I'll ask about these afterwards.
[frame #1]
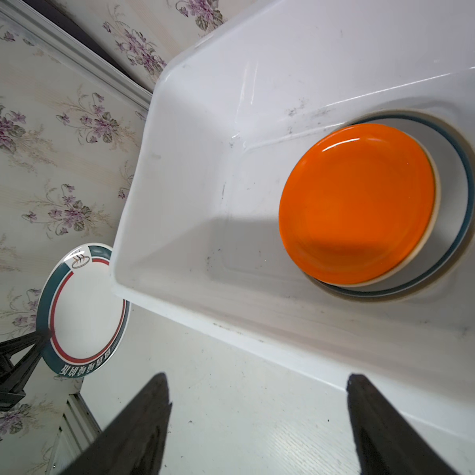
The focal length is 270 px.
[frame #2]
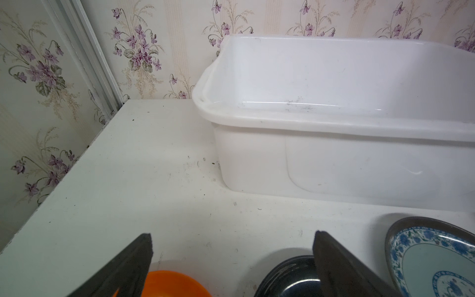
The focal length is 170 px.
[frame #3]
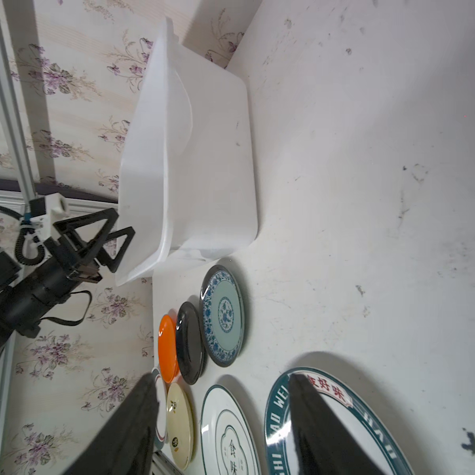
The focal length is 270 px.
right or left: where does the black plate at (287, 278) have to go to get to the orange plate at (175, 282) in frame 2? Left
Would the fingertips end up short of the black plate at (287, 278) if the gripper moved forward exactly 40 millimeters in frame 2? No
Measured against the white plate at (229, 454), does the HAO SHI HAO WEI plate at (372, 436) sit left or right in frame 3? Right
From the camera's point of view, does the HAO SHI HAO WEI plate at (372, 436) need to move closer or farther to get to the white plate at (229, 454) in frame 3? Farther
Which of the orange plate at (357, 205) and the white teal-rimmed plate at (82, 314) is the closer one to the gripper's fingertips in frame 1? The orange plate
